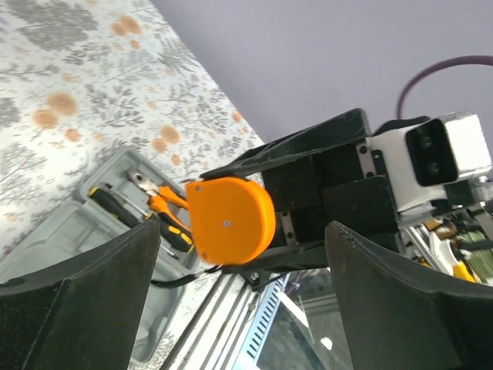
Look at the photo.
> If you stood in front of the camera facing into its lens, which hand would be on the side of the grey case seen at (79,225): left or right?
right
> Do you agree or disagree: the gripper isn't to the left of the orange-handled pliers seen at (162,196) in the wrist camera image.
agree
